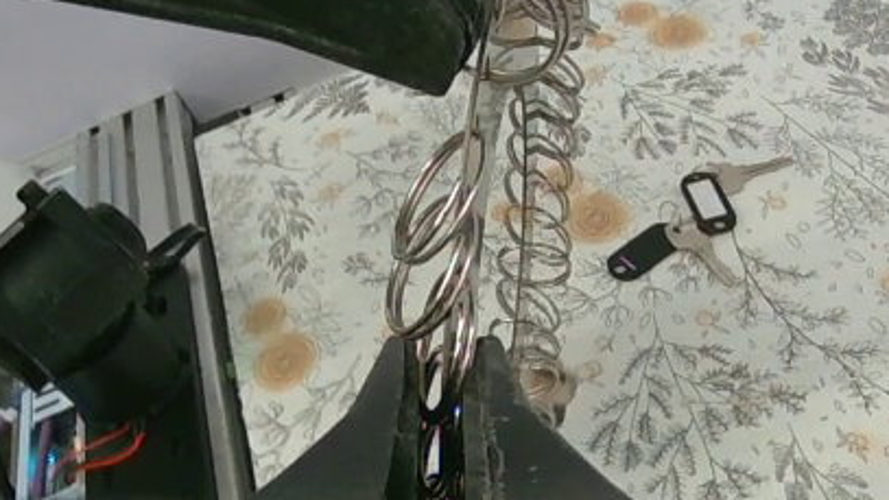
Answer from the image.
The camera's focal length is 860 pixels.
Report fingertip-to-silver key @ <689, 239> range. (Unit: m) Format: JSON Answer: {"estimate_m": 0.359}
